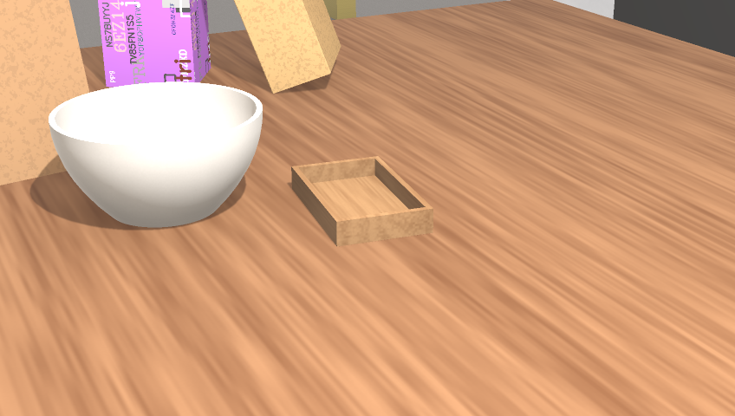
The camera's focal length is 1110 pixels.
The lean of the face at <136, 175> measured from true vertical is 17°.
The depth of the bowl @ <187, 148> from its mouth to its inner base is 39 mm.
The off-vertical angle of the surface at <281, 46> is 0°.
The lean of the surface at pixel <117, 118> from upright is 17°.
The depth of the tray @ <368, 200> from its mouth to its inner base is 8 mm.
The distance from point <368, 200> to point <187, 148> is 86 mm.
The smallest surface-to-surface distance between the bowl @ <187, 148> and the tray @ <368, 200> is 21 mm.
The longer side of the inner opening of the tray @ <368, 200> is 60 mm.
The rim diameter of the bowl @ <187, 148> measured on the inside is 81 mm.
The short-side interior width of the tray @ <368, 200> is 35 mm.
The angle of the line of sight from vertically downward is 68°.
